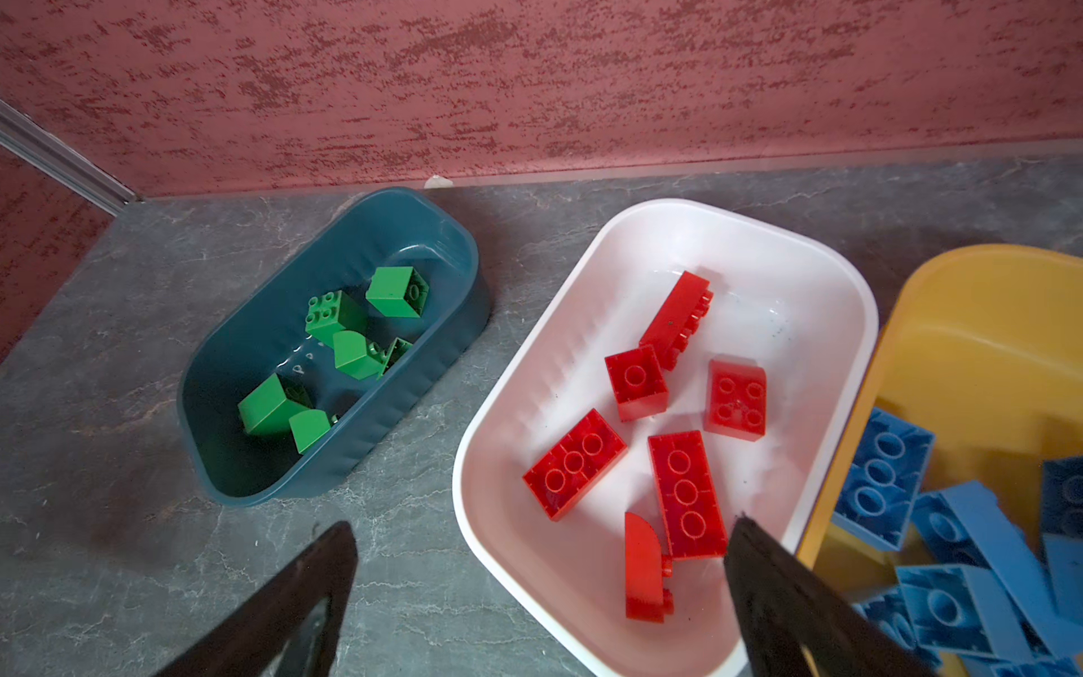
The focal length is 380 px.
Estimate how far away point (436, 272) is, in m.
0.368
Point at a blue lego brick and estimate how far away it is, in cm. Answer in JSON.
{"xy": [893, 452], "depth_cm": 21.1}
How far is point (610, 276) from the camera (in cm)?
29.0
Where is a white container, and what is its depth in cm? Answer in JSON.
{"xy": [791, 316], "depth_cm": 26.3}
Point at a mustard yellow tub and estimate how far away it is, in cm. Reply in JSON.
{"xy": [976, 368], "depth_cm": 23.0}
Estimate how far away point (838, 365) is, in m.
0.206
